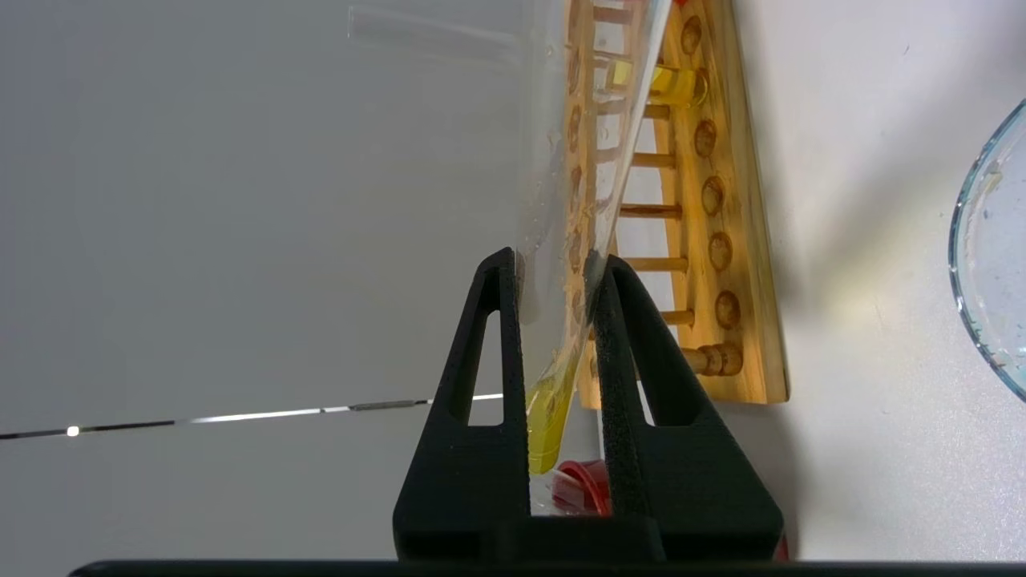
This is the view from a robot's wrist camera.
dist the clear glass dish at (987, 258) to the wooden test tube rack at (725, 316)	131mm
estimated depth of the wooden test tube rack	257mm
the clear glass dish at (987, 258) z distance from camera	128mm
